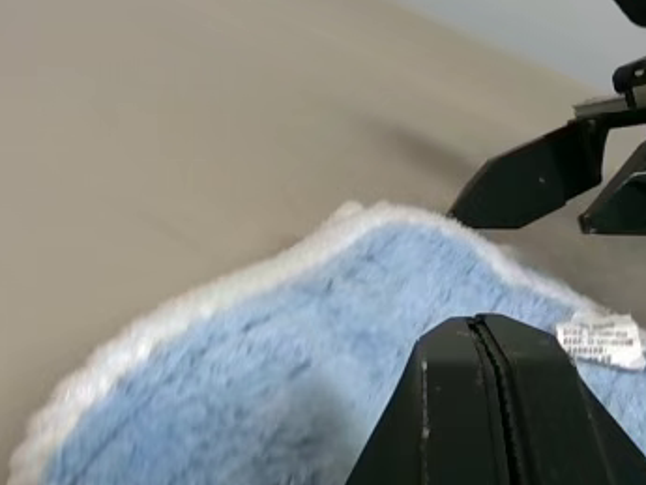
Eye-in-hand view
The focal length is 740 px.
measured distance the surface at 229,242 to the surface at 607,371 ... 0.114 m
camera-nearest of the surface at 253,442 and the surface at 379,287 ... the surface at 253,442
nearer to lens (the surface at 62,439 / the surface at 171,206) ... the surface at 62,439
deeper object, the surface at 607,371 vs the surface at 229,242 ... the surface at 229,242
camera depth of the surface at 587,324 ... 0.201 m
